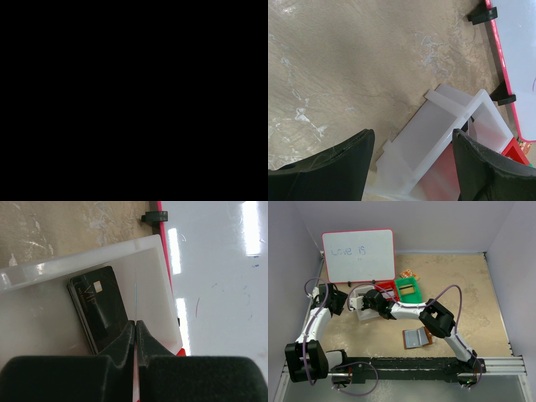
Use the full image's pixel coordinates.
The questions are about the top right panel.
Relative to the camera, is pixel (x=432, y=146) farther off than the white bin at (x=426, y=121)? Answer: no
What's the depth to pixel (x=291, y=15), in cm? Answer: ~16.3 centimeters
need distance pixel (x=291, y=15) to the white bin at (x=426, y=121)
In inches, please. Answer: ~6.7 inches
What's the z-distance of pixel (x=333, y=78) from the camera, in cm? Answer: ~19.4 centimeters
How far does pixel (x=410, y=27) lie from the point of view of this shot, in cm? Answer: ~20.9 centimeters
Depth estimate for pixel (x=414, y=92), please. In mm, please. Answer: ~243 millimeters
